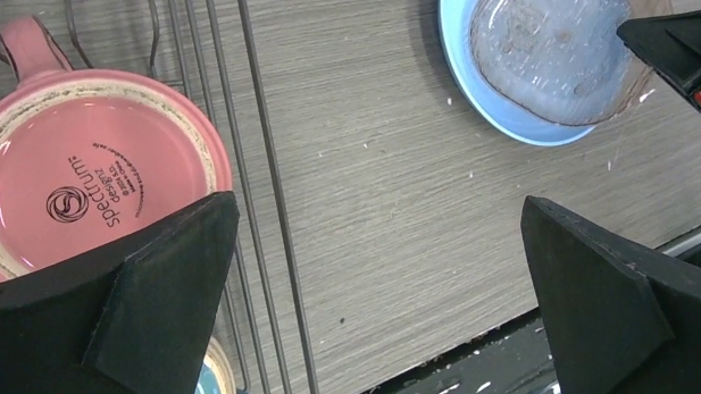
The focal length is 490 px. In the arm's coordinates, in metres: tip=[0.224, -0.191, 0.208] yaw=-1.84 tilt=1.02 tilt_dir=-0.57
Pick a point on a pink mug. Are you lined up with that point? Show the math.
Pink mug: at (93, 152)
Where the gripper would land if lowered vertically: (252, 195)
Gap right in the picture ≈ -0.079 m
Gap up in the picture ≈ 0.017 m
Picture right, in the arm's axes = (cos(yaw), sin(yaw)) = (cos(-1.84), sin(-1.84)) = (-0.266, -0.964)
Picture up, in the arm's axes = (-sin(yaw), cos(yaw)) = (0.964, -0.266)
Move = gap right * picture right + gap up * picture up = -0.079 * (-0.266, -0.964) + 0.017 * (0.964, -0.266) = (0.037, 0.072) m
New position = tip + move = (0.224, -0.191) + (0.037, 0.072) = (0.261, -0.119) m
Distance to move = sqrt(0.037^2 + 0.072^2) = 0.081 m
Lined up (within 0.02 m)? 0.081 >= 0.02, so no
